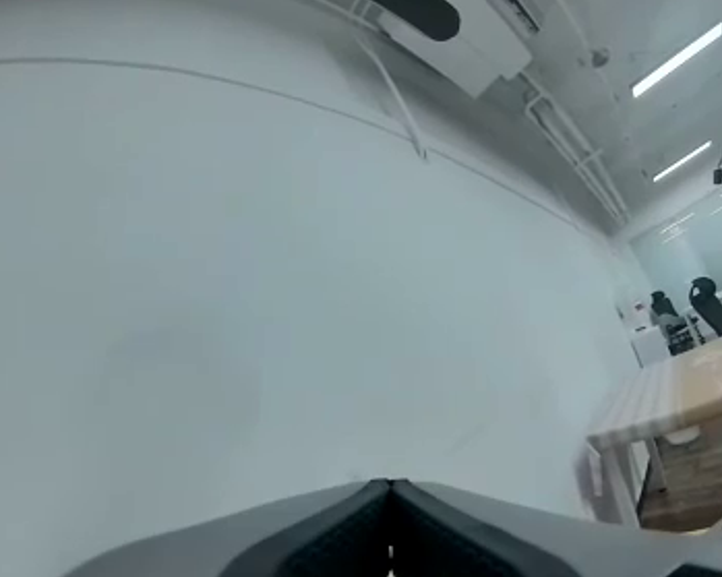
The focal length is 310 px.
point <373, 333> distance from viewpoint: 0.69 m
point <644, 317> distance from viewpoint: 2.50 m
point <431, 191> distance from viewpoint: 1.21 m
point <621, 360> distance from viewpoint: 1.82 m
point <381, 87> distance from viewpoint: 1.54 m
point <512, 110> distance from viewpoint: 2.75 m
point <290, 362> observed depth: 0.55 m
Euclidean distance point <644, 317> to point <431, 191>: 3.02 m
